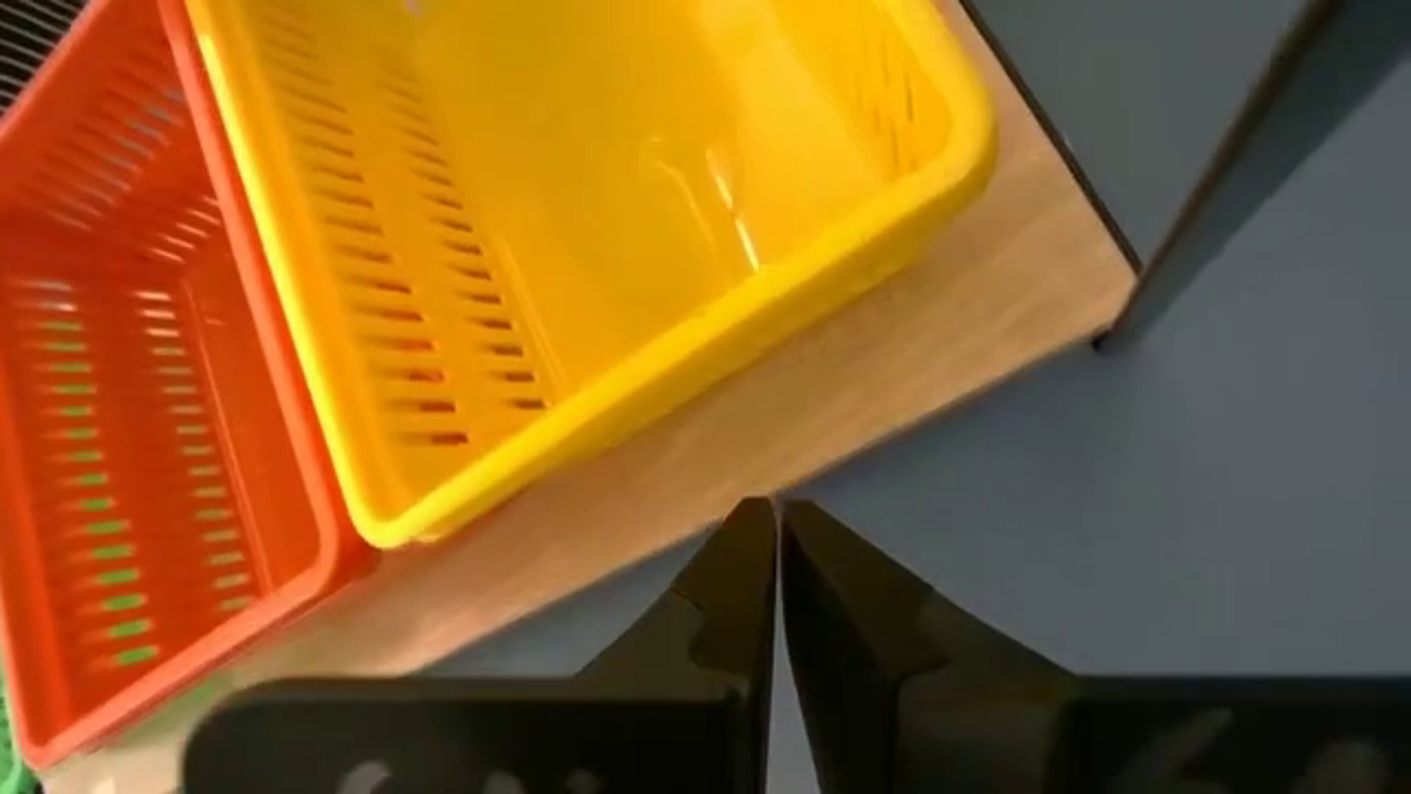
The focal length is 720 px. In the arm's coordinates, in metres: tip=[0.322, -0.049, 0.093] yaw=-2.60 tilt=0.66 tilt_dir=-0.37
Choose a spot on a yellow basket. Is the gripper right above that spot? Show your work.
Yellow basket: pixel (598, 201)
Going straight down, the gripper lands at: (894, 524)
Error right in the picture ≈ -0.060 m
Error up in the picture ≈ 0.081 m
Picture right, in the arm's axes = (cos(yaw), sin(yaw)) = (cos(-2.60), sin(-2.60)) = (-0.857, -0.516)
Picture up, in the arm's axes = (-sin(yaw), cos(yaw)) = (0.516, -0.857)
Move = error right · picture right + error up · picture up = -0.060 · (-0.857, -0.516) + 0.081 · (0.516, -0.857) = (0.093, -0.038) m
New position = tip + move = (0.322, -0.049) + (0.093, -0.038) = (0.415, -0.087) m
Distance to move = √(0.093² + (-0.038)²) = 0.100 m
Lined up (within 0.02 m)? 0.100 ≥ 0.02, so no
